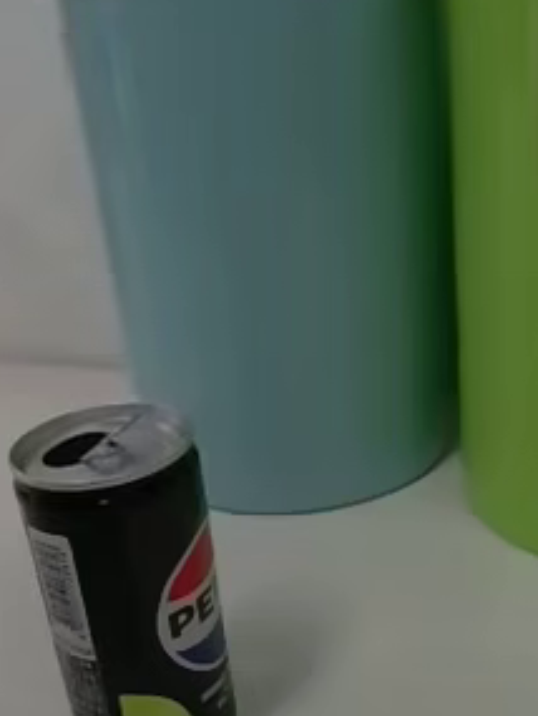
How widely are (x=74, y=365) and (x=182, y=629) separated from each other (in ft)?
1.314

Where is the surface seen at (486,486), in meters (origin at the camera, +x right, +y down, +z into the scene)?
(0.086, 0.051, 0.397)

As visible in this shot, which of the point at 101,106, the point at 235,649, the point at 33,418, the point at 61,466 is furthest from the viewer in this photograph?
the point at 33,418

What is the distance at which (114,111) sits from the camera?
390 mm

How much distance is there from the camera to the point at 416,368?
1.419ft

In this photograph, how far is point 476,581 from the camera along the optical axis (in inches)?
14.49

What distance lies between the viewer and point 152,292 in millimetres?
415

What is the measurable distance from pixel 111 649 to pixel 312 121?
8.10 inches

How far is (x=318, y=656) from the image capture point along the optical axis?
0.334 meters

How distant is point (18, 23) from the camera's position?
0.576 metres

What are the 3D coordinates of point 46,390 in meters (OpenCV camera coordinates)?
(-0.138, 0.020, 0.612)

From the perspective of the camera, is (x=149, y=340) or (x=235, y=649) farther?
(x=149, y=340)

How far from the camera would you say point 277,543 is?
409mm

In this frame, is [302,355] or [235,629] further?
[302,355]

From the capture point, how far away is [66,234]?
0.614 meters

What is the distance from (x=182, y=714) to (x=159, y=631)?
0.102 ft

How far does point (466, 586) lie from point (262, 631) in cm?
7.8

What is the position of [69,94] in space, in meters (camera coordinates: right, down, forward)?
(-0.114, -0.147, 0.580)

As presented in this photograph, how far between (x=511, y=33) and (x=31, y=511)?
20.7 centimetres

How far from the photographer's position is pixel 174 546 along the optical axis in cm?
26.2

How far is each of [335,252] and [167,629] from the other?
0.179 metres

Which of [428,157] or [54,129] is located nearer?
[428,157]

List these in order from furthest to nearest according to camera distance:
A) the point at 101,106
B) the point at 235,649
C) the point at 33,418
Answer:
the point at 33,418
the point at 101,106
the point at 235,649
